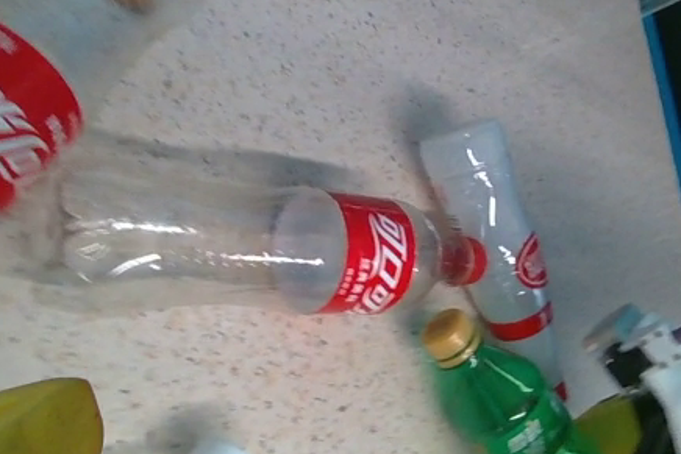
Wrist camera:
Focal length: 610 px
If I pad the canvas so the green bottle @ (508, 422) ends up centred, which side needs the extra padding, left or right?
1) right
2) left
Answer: 1
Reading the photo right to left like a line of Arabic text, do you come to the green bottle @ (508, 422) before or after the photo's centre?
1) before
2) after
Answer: 1
